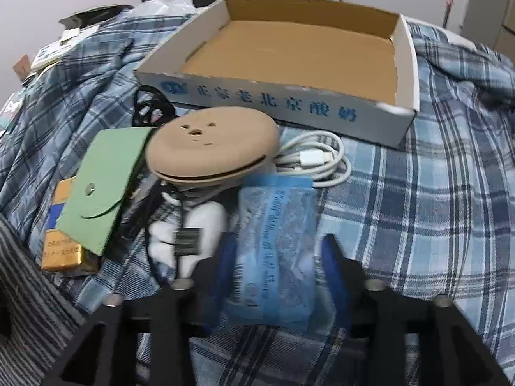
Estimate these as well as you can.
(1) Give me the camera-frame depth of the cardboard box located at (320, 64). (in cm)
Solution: Around 21.4 centimeters.
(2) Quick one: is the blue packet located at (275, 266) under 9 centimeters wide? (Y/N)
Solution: Y
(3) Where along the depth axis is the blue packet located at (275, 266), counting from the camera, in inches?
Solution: Its depth is about 3.9 inches.
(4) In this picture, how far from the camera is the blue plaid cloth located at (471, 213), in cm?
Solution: 12.0 centimeters from the camera.
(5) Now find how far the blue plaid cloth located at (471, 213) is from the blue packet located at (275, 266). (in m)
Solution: Just about 0.135 meters.
